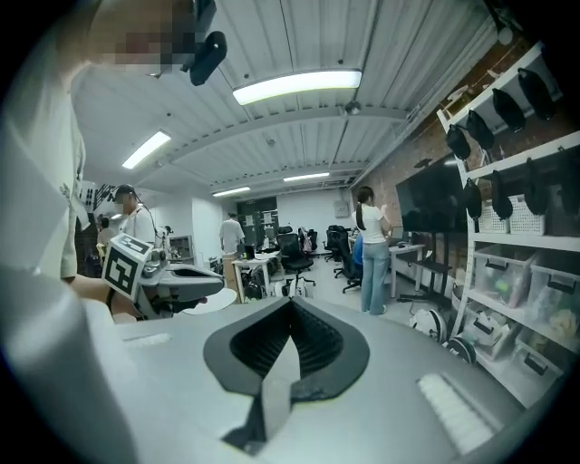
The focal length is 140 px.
I need to know if the spot at pixel <257, 201> is closer than 9m to the camera. Return a boolean.
Answer: true
how far is the spot at pixel <217, 257> from the spot at pixel <212, 208> in real life
Give it in meters. No need to be exact.
Answer: 1.6
Which is at less depth: the spot at pixel <394, 195> or the spot at pixel <231, 171>?
Answer: spot at pixel <394, 195>
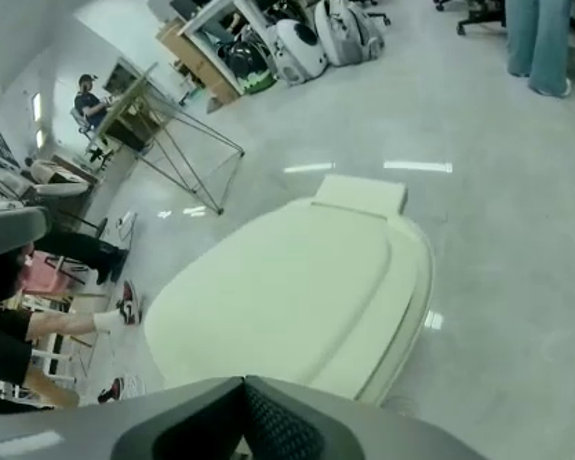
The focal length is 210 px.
I need to know if the spot at pixel <272, 112> is closer than 2m to the camera. Return a boolean.
Answer: true
how far is the spot at pixel <88, 353> from the spot at pixel <144, 287> in real life
Give it in meters. No need to be exact.
Answer: 1.1
Which is at less depth: the spot at pixel <95, 150> or the spot at pixel <251, 168>?
Answer: spot at pixel <251, 168>
